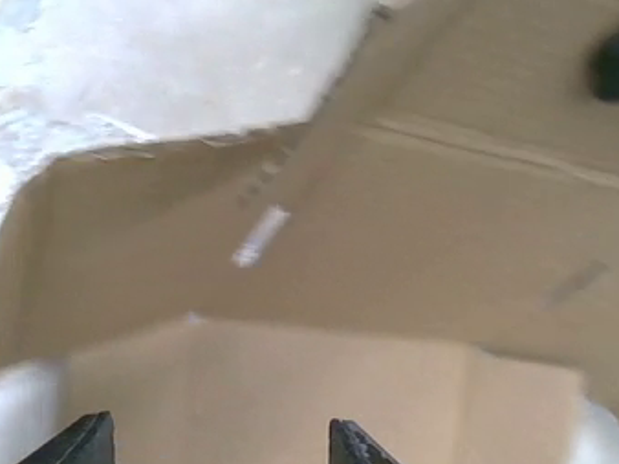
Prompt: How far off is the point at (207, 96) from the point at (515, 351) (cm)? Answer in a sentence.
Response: A straight line from the point at (515, 351) to the point at (207, 96) would be 14.5 cm long.

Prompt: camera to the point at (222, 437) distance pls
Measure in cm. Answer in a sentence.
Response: The z-distance from the camera to the point at (222, 437) is 22.5 cm.

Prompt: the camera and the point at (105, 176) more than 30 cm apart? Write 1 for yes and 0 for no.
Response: 0

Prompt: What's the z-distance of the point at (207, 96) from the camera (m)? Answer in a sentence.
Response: From the lens, the point at (207, 96) is about 0.267 m away.

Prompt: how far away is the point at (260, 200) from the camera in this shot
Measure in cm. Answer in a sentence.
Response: The depth of the point at (260, 200) is 16.0 cm.

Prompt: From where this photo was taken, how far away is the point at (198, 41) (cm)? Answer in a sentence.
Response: The camera is separated from the point at (198, 41) by 27.1 cm.

